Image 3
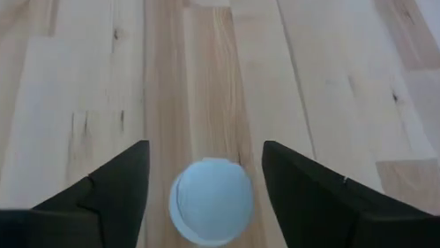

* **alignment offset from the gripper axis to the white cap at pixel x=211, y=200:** 0.1 inches to the left / 0.3 inches down
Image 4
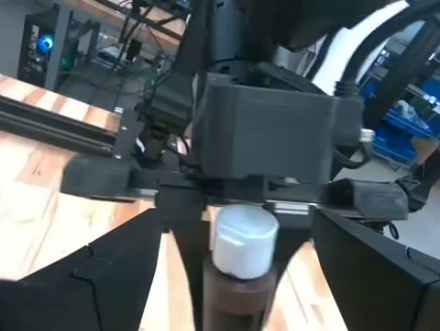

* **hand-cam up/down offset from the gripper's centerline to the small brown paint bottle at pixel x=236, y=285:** 1.2 inches down
